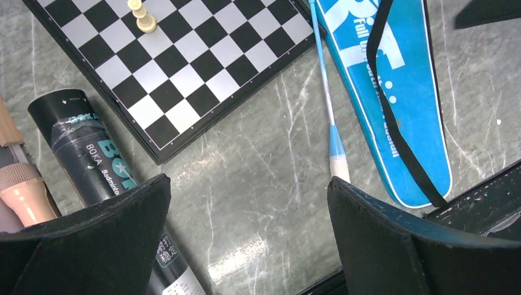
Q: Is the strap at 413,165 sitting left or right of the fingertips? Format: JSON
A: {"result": "right"}
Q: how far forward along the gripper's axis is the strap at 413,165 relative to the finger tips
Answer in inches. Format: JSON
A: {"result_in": 6}
